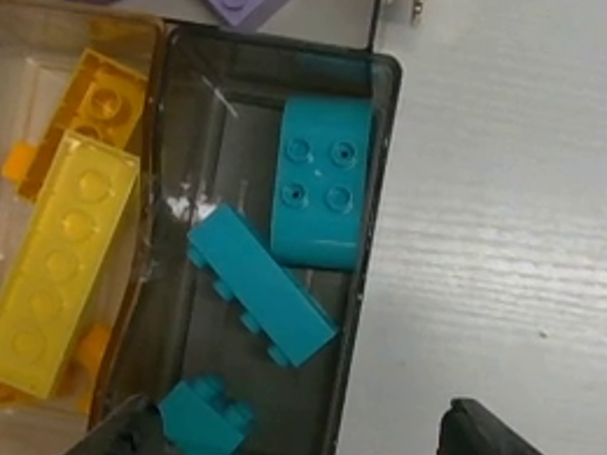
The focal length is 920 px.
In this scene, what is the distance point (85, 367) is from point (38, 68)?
0.126 m

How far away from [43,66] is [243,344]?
141mm

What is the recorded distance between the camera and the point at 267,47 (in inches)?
12.36

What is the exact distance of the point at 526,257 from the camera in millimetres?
360

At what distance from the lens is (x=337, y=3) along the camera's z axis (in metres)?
0.374

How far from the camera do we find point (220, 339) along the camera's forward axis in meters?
0.367

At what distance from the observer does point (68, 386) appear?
349mm

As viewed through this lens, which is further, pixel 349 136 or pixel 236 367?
pixel 236 367

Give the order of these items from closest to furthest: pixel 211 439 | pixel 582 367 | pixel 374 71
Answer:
1. pixel 374 71
2. pixel 211 439
3. pixel 582 367

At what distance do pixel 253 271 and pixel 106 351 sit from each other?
0.196 ft

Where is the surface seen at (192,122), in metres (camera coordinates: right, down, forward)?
(-0.042, -0.039, 0.351)

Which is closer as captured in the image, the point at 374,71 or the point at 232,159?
the point at 374,71

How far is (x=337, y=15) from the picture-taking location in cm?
37.4

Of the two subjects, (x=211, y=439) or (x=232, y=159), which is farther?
(x=232, y=159)

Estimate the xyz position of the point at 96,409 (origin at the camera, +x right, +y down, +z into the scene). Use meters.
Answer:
(-0.069, 0.061, 0.306)

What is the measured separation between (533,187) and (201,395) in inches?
5.97

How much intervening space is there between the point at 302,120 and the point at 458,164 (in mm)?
71

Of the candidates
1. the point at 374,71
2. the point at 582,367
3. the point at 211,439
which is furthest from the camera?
the point at 582,367

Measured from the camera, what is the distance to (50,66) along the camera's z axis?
38.1 centimetres

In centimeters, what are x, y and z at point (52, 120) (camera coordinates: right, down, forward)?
(-9.6, -4.1, 35.6)

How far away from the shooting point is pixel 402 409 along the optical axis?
1.178 ft

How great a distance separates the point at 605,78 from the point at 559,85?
0.018 meters

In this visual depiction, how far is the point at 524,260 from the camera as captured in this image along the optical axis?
360mm
